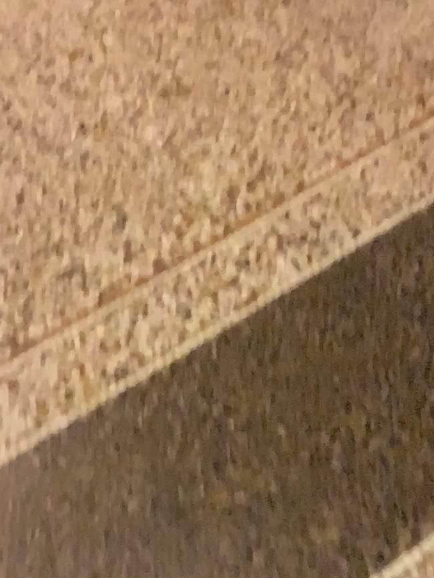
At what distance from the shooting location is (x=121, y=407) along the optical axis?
5.54 ft

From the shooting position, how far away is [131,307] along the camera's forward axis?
73.3 inches

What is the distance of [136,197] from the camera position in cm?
209

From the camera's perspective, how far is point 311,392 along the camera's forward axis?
5.45 ft

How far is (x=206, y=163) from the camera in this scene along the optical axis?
7.05 ft

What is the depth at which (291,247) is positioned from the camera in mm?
1923

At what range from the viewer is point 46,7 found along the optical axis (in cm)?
274

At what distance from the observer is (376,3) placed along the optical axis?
2.55 m

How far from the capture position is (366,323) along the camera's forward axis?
1761 millimetres
